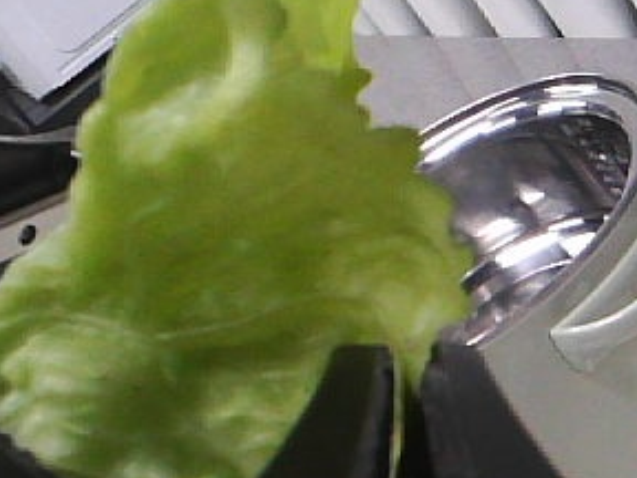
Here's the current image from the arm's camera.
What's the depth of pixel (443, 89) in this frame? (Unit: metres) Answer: 1.109 metres
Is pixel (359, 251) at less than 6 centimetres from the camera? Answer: No
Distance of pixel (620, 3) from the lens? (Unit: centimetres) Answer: 93.0 centimetres
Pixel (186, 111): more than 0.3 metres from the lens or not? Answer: No
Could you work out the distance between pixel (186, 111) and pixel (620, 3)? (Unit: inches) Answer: 34.1 inches
